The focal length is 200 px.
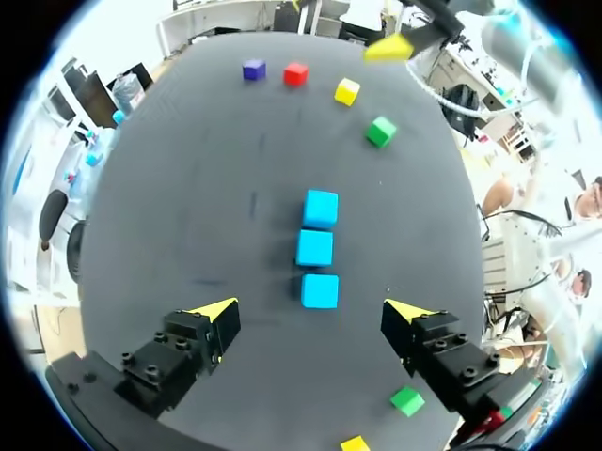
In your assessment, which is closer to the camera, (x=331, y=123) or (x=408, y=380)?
(x=408, y=380)

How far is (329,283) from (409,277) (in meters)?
0.12

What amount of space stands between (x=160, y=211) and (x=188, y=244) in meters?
0.06

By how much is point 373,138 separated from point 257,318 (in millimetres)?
276

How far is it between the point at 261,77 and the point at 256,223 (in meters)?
0.27

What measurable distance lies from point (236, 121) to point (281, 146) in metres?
0.08

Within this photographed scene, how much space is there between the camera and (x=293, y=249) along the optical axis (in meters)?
0.21

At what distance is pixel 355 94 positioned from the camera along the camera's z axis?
256 mm

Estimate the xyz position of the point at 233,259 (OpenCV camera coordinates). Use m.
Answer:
(-0.080, 0.031, 0.194)

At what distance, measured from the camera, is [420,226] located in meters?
0.24

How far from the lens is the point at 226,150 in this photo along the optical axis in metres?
0.22

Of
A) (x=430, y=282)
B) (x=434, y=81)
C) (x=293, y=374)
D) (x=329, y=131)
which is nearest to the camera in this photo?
(x=293, y=374)

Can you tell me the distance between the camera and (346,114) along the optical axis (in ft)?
0.89

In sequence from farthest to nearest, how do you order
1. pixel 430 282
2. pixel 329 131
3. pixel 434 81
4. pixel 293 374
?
pixel 434 81 > pixel 329 131 > pixel 430 282 > pixel 293 374

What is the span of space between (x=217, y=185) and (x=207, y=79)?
10.12 inches

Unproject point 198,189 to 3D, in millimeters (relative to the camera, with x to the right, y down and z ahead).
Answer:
(-132, -48, 205)

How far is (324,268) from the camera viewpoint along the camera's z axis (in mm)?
207

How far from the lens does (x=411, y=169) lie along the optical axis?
0.26 meters

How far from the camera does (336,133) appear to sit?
0.26 metres

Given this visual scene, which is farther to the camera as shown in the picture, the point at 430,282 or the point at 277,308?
the point at 430,282

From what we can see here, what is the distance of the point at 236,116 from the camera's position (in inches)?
9.43

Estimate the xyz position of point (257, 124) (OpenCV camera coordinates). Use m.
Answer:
(-0.073, -0.146, 0.240)
